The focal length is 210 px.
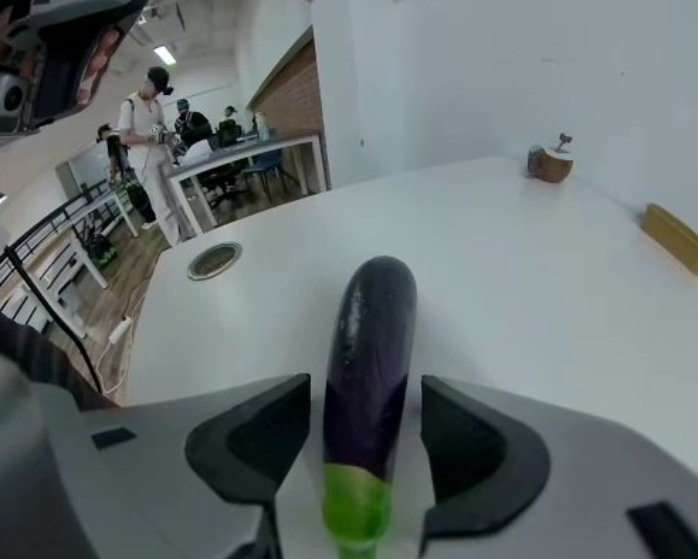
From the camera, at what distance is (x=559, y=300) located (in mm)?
141

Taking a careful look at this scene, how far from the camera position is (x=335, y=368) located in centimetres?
10.2

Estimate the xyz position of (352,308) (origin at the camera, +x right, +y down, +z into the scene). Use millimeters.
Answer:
(2, 15, 112)

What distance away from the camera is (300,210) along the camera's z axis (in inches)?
11.90

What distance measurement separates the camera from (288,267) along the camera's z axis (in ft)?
0.689

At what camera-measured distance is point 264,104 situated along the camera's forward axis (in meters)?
2.962

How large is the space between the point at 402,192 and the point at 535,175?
334mm

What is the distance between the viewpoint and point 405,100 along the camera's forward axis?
0.715 metres

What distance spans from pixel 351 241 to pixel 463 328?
0.469ft

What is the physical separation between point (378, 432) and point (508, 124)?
758 mm

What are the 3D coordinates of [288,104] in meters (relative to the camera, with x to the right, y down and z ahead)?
(-0.752, -2.099, 2.094)

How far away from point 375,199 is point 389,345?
25.4 cm

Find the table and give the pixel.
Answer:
(571, 322)

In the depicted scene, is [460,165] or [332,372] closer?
[332,372]

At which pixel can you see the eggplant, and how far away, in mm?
(373, 322), 107 mm

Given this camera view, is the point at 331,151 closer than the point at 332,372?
No

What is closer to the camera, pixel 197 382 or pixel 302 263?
pixel 197 382

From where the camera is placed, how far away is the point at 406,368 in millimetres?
105

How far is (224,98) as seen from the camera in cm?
397.4
